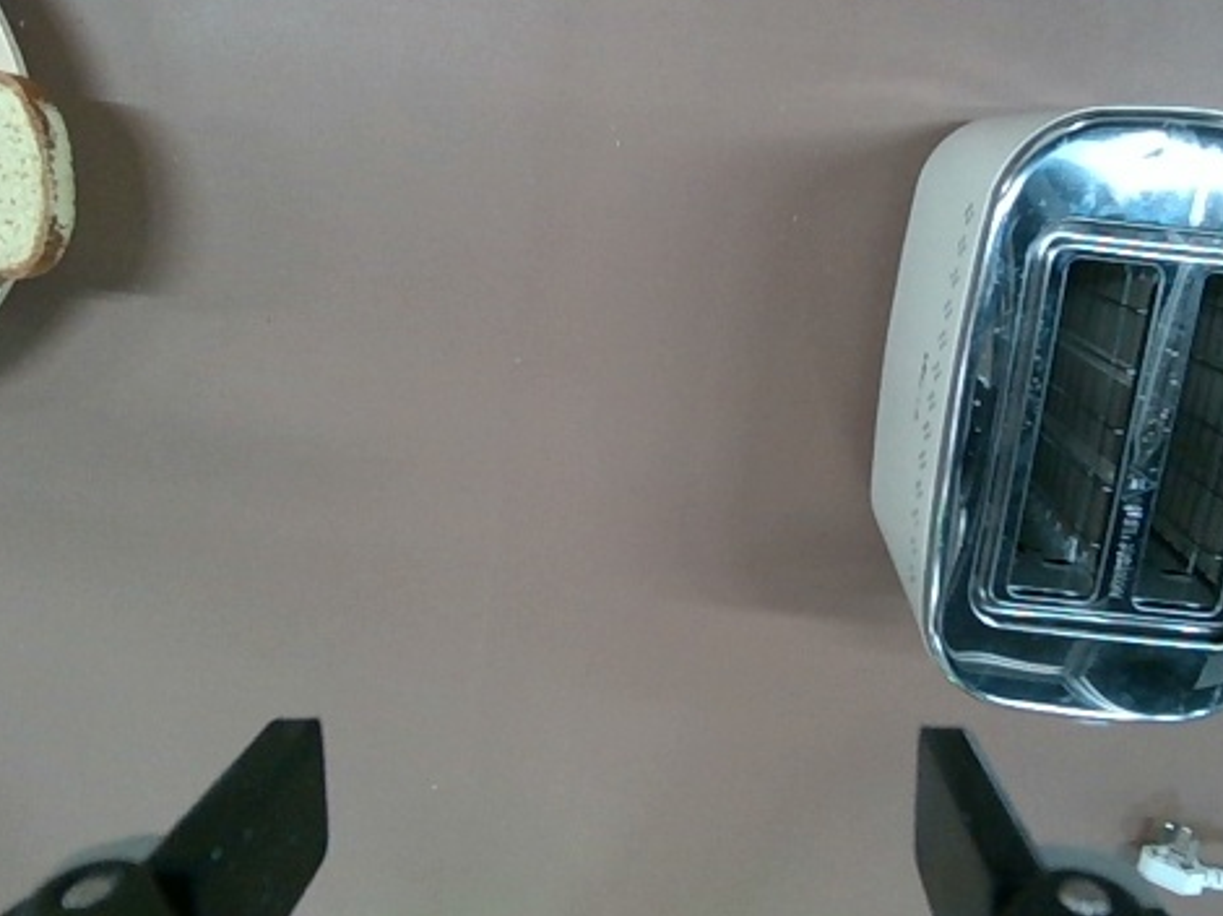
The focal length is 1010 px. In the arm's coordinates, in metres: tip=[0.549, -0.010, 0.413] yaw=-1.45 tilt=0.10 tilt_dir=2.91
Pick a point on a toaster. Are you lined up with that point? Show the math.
Toaster: pixel (1146, 420)
Spot straight below the gripper: (695, 330)
Offset right in the image: about 0.183 m
Offset up in the image: about -0.009 m
Image right, in the arm's axes = (cos(yaw), sin(yaw)) = (cos(-1.45), sin(-1.45)) = (0.121, -0.993)
Image up, in the arm's axes = (-sin(yaw), cos(yaw)) = (0.993, 0.121)
Move = offset right * image right + offset up * image up = 0.183 * (0.121, -0.993) + (-0.009) * (0.993, 0.121) = (0.013, -0.183) m
Target = tip + move = (0.549, -0.010) + (0.013, -0.183) = (0.562, -0.193) m
Length of the move = sqrt(0.013^2 + (-0.183)^2) = 0.183 m
Lined up (within 0.02 m)? 0.183 >= 0.02, so no
